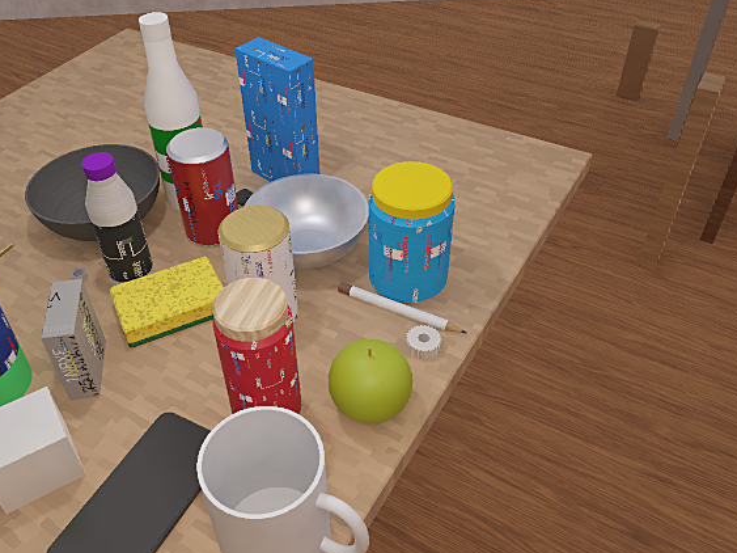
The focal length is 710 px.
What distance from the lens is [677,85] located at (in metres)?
2.659

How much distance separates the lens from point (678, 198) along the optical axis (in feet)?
5.890

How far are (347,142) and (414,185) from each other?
305 mm

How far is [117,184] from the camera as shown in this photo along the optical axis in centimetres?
68.1

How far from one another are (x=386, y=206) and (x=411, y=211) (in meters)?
0.024

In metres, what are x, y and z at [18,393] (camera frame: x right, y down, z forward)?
(-0.329, 0.110, 0.653)

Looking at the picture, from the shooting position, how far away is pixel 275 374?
22.57 inches

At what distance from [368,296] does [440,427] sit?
0.928m

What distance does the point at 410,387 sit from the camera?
618mm

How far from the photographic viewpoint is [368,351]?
0.611 m

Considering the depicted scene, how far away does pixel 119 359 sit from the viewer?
27.21 inches

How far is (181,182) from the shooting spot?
2.463ft

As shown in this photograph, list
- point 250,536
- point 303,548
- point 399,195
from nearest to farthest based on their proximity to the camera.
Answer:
1. point 250,536
2. point 303,548
3. point 399,195

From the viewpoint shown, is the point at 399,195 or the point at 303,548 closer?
the point at 303,548

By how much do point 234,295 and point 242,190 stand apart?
0.351 metres

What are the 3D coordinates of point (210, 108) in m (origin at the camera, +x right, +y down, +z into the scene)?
(-0.233, -0.248, 1.034)
